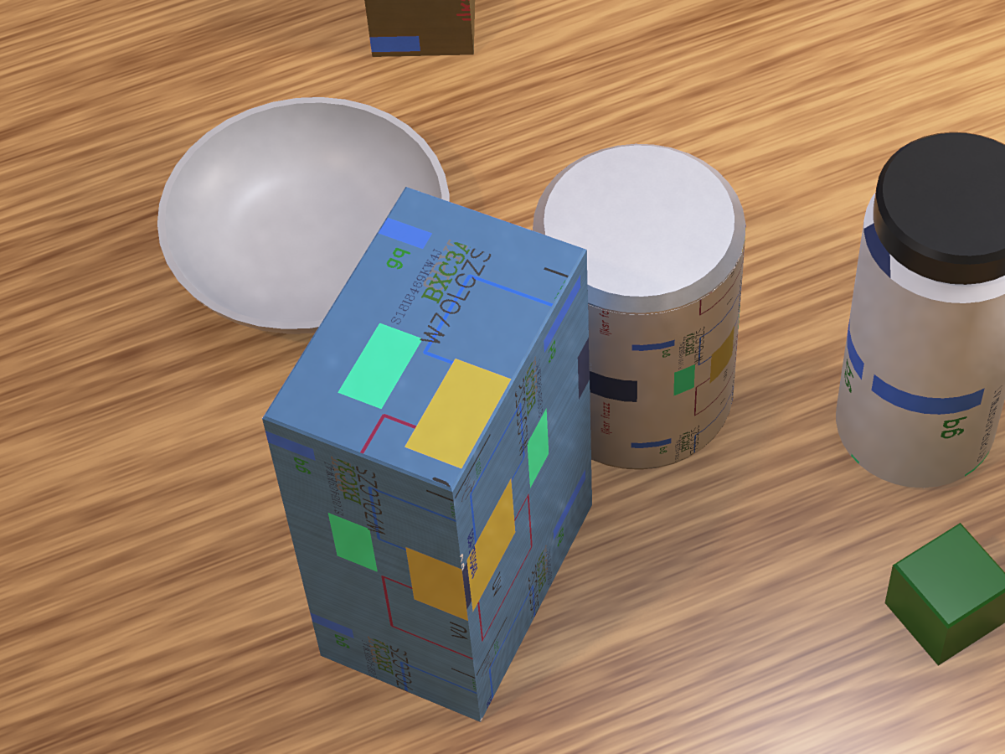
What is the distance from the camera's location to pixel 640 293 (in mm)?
759

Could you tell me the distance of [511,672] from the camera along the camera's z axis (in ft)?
2.637

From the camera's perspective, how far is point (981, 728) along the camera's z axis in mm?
784

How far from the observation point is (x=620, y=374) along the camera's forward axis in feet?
2.596

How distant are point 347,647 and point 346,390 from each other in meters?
0.144

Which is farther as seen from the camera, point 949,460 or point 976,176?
point 949,460

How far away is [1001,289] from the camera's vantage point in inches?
28.92

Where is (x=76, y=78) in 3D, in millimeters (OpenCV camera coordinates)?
(-184, -129, 971)

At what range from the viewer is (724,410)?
2.765 ft

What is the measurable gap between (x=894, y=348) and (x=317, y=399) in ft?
0.688

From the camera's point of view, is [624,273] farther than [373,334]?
Yes

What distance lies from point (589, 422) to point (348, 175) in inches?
7.58

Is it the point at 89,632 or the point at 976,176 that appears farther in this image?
the point at 89,632

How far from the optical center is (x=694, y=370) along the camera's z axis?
79.7cm

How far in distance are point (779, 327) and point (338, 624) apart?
0.222 meters

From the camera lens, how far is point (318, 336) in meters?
0.693

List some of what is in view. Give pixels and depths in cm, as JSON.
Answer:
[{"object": "box", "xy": [439, 448], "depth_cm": 66.8}, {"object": "can", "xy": [653, 296], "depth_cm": 75.8}]

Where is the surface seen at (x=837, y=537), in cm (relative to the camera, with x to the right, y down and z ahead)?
(12.4, 5.9, 82.9)
